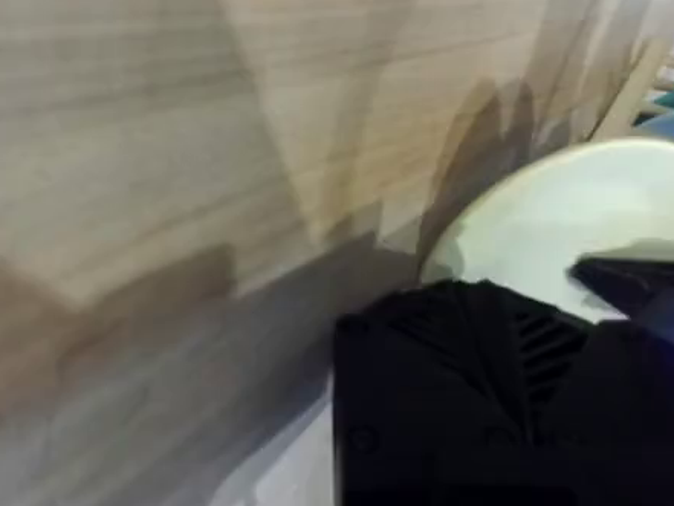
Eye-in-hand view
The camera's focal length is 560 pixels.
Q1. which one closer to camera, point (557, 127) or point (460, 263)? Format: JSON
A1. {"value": "point (460, 263)"}

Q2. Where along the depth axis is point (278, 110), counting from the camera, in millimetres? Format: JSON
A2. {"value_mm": 105}

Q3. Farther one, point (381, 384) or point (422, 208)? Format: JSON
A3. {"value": "point (422, 208)"}

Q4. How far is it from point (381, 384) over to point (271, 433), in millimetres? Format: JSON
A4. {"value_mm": 38}

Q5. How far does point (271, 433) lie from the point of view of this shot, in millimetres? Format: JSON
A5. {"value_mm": 157}

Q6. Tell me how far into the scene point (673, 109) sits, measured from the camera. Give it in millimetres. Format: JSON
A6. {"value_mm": 351}

